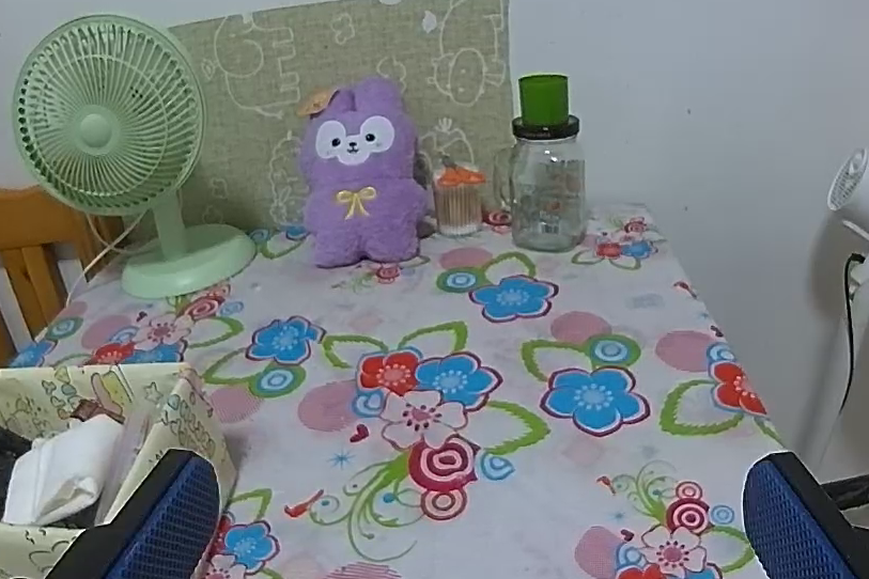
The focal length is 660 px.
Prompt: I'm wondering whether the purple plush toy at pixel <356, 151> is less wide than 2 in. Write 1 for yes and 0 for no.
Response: 0

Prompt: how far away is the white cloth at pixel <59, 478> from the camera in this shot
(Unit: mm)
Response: I'd say 302 mm.

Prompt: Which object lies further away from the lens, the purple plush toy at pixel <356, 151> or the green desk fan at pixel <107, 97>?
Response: the purple plush toy

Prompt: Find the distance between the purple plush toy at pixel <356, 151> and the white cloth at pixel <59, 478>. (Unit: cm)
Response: I'd say 49.4 cm.

